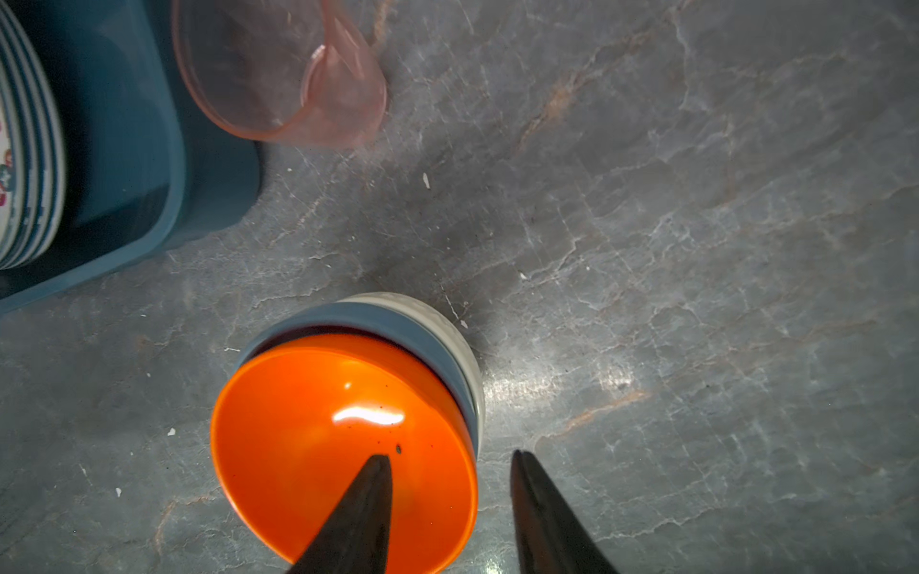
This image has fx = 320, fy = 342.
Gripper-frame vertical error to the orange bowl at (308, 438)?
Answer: 0.052 meters down.
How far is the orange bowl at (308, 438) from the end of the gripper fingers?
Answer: Approx. 0.103 meters.
